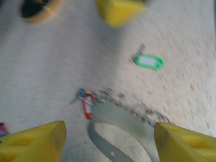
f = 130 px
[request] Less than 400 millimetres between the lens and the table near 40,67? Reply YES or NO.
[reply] YES
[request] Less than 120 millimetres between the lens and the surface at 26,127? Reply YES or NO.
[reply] NO
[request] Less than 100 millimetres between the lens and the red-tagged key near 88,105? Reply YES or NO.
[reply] NO
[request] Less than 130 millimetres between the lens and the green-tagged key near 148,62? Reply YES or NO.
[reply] NO
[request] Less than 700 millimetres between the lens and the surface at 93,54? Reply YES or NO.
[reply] YES
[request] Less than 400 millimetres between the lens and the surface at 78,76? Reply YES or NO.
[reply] YES
